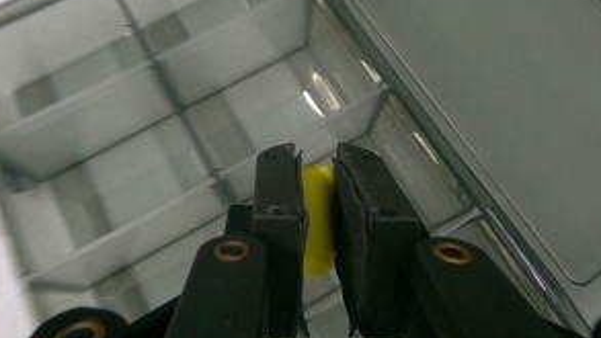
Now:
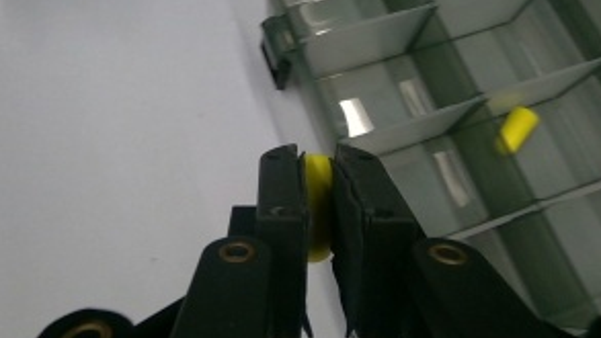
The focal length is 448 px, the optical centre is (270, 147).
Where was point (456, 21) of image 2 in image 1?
[217, 66]
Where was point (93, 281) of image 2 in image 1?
out of view
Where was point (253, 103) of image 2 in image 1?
out of view
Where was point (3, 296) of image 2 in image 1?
out of view
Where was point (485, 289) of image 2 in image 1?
on the gripper
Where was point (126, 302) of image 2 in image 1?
out of view
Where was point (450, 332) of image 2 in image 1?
on the gripper
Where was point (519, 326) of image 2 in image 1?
on the gripper
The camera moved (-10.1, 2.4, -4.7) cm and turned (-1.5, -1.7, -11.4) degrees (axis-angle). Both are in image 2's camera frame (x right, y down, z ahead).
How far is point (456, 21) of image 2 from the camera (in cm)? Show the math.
Match in image 1: (217, 66)
Lens distortion: small
With the camera's turn undone = (217, 66) rotated by (1.5, 1.7, 11.4) degrees = (248, 47)
Shift in x = 248 - 456 = -208 px
Pixels from centre = 248 - 270 = -22 px
Depth = (focal length · move right - pixels from centre · move ahead) / shift = (448 · (-10.1) - (-22) · (-4.7)) / (-208) = (-4524.8 - 103.4) / (-208) = -4628.2 / (-208) = 22.3 cm
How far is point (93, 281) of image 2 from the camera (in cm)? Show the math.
Match in image 1: out of view, so can't triangulate
Depth by eye ≈ 20.0 cm
